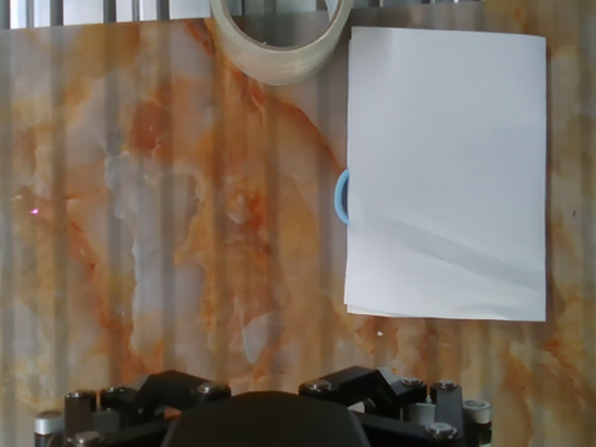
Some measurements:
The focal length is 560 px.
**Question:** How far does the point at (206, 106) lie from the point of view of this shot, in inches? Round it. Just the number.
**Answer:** 17

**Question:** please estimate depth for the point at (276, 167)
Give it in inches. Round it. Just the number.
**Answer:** 17

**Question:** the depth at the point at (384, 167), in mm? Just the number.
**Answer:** 425

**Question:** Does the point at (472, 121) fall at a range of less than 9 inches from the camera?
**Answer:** nope

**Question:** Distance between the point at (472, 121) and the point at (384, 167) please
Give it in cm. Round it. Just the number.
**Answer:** 7

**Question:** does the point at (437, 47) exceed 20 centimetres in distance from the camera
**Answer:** yep

